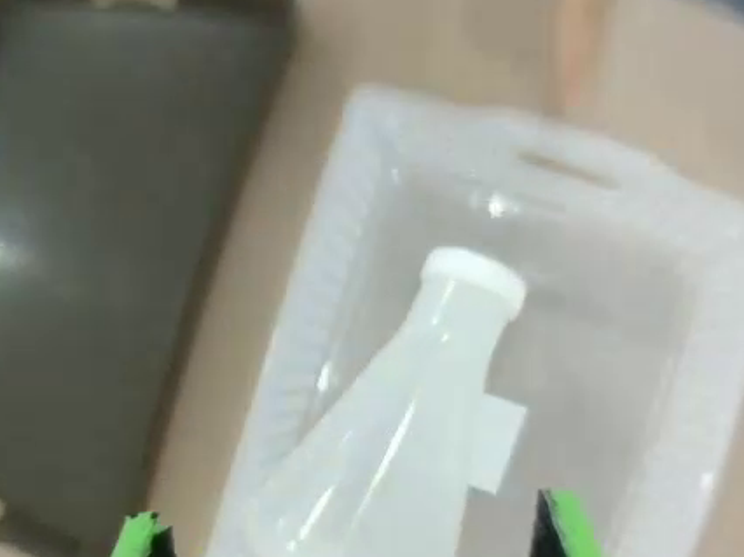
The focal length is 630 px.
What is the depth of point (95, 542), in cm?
37.9
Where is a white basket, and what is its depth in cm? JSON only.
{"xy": [627, 353], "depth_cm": 32.9}
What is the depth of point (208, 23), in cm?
37.4
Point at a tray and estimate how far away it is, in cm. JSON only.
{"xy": [53, 226], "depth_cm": 38.8}
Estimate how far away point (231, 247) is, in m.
0.370
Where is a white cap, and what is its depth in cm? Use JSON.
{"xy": [449, 262], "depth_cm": 29.8}
